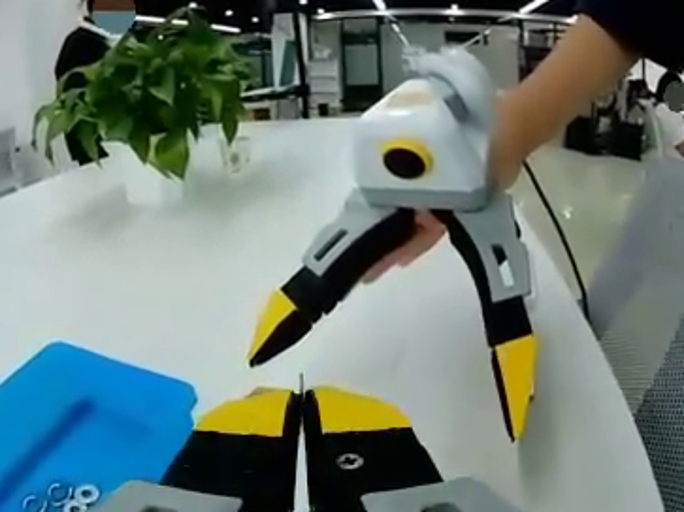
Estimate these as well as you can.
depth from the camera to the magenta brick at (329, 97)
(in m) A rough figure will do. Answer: Not in view
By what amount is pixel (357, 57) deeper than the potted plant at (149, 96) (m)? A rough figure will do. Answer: 4.54 m
